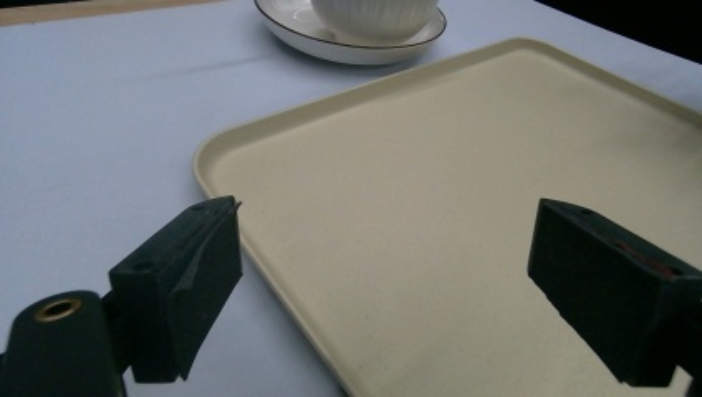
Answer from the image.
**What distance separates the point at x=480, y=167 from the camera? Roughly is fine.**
~0.24 m

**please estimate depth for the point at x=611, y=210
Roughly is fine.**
~0.23 m

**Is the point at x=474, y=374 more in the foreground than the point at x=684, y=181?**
yes

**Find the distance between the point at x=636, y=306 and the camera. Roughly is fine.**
~0.07 m

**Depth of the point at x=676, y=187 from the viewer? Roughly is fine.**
~0.25 m

